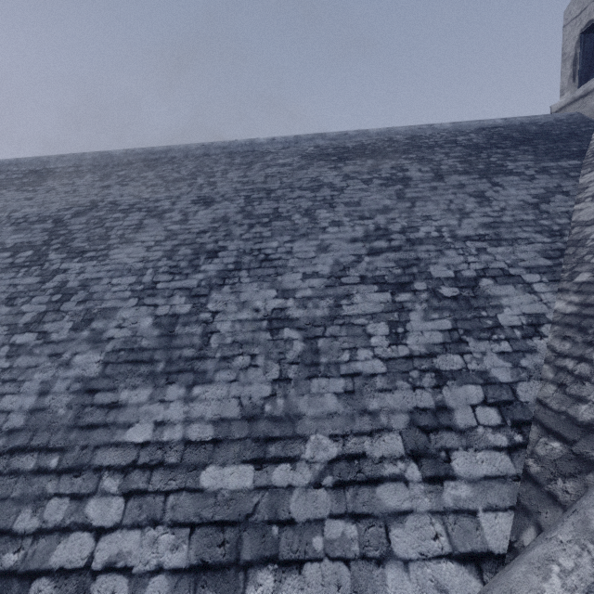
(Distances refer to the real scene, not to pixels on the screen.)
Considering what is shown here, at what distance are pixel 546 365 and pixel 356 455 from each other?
2509 millimetres

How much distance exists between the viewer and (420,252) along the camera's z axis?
4.83 meters

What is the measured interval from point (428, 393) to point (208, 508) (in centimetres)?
260

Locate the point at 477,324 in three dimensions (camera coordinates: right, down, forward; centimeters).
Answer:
(240, 36, 394)

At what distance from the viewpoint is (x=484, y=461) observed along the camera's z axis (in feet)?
9.72

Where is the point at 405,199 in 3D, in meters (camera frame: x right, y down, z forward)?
(2.10, -1.90, 5.77)

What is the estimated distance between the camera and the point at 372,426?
10.6 feet

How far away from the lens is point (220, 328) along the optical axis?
163 inches

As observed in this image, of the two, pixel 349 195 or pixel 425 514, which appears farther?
pixel 349 195

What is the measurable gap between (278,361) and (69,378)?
2.71 meters

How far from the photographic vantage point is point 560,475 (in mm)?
2631

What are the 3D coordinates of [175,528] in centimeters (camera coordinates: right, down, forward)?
(-113, 217, 278)

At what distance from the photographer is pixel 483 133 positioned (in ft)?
24.2

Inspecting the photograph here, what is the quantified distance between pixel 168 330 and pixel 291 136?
6246mm

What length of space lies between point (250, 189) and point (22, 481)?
5744 millimetres

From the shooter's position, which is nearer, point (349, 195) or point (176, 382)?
point (176, 382)

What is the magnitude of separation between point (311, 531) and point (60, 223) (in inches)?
282

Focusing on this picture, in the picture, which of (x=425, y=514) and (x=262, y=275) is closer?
(x=425, y=514)

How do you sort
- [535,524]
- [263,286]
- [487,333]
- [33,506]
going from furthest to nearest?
[263,286]
[487,333]
[33,506]
[535,524]

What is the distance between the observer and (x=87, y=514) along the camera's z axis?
2891 millimetres

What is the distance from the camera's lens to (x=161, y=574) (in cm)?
258

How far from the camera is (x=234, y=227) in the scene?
18.3ft

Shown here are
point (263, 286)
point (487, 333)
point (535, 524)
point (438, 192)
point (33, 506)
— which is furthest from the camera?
point (438, 192)
